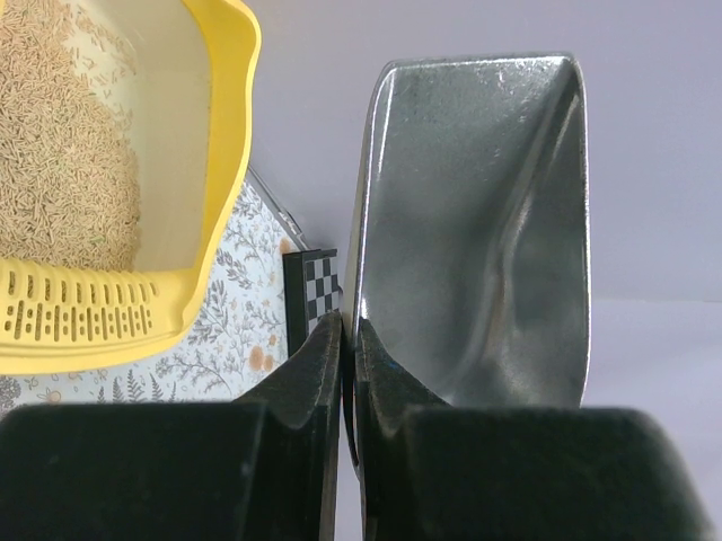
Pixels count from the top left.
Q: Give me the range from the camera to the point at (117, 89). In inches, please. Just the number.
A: 18.1
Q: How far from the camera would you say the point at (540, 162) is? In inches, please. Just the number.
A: 7.1
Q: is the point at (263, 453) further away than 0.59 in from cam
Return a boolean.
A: true
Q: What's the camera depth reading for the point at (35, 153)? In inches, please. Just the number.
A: 14.2
